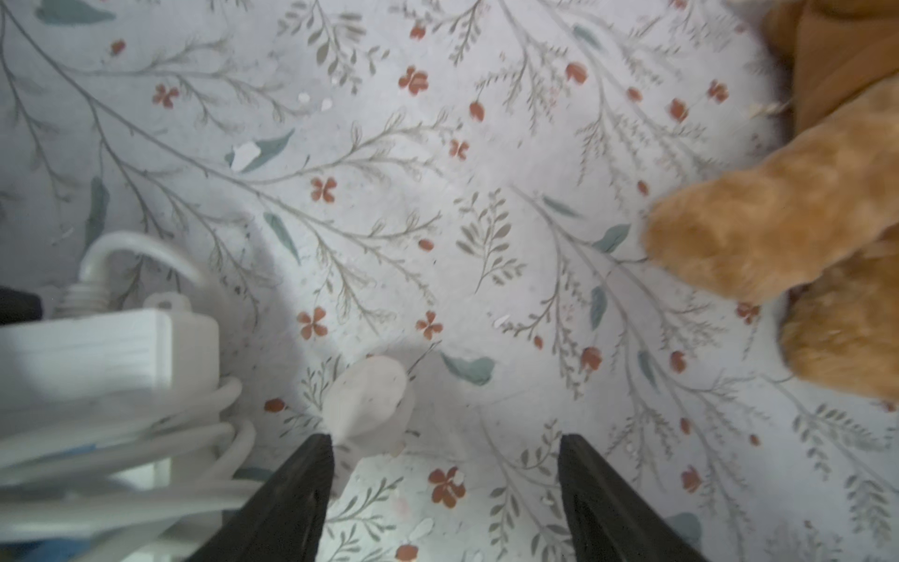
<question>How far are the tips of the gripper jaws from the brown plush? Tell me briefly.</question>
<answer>It measures 17.5 cm.</answer>
